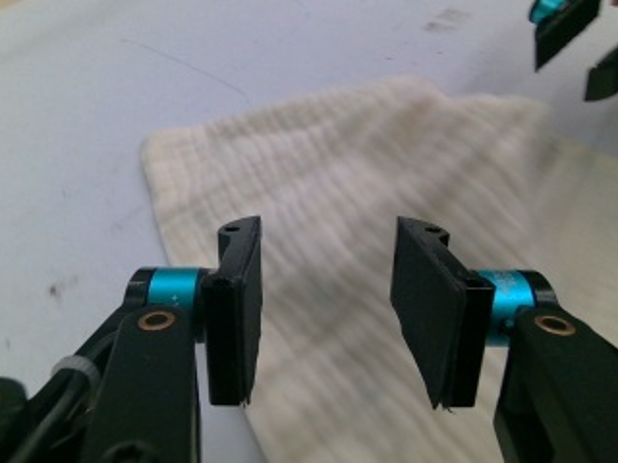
From the camera's viewpoint, the farther of pixel [60, 220] and pixel [167, 149] is pixel [167, 149].
Pixel [277, 101] lies at a distance from pixel [466, 74] of about 5.6 inches.
Of pixel [466, 74] and pixel [118, 151], the camera is closer to pixel [118, 151].
Relative to pixel [167, 199], pixel [277, 101] is further back by 2.2 inches.
Along the camera's viewing axis, pixel [412, 263] is 3.8 inches out.
The straight-line distance between pixel [118, 151] and pixel [167, 199] is 1.9 inches.
The vector from pixel [60, 220] to pixel [412, 263] has a length of 7.2 inches.
